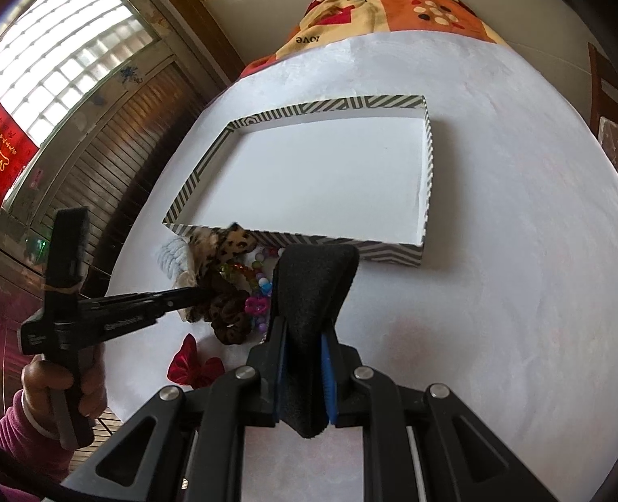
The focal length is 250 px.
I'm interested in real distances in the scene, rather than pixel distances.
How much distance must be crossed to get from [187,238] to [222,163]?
5.76 inches

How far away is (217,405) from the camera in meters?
0.056

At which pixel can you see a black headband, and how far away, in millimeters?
(311,284), 117 millimeters

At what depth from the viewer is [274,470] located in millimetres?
148

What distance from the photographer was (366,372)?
7.3 cm

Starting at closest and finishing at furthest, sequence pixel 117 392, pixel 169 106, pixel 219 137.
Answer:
pixel 117 392 < pixel 219 137 < pixel 169 106

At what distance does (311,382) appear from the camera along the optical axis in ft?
0.320

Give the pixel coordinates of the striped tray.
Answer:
[426,155]

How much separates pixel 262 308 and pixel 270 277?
0.035 metres

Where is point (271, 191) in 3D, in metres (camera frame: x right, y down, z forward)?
(-0.047, -0.075, 0.302)

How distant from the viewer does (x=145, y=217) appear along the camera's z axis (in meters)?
0.418

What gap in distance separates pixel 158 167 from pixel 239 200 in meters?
0.448

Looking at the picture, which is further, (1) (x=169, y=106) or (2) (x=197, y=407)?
(1) (x=169, y=106)

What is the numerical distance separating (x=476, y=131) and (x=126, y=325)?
414mm

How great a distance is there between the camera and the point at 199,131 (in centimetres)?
50.8

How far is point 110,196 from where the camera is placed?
1.483 ft

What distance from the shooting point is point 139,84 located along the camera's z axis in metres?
0.436

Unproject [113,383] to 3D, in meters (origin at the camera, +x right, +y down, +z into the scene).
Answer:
(-0.309, 0.207, 0.256)

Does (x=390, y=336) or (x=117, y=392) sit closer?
(x=390, y=336)
